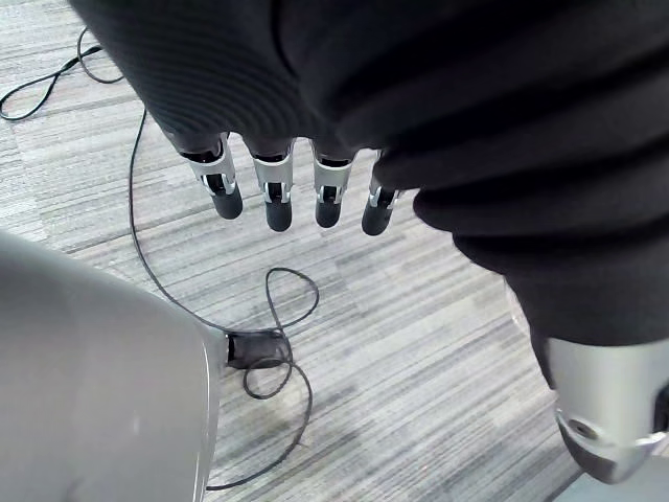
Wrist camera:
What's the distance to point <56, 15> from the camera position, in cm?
65.7 cm
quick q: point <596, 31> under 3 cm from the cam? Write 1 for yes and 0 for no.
0
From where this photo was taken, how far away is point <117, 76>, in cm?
64.6 cm
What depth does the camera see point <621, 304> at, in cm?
12.1 cm
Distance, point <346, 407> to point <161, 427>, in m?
0.426 m
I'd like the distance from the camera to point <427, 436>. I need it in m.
0.578 m
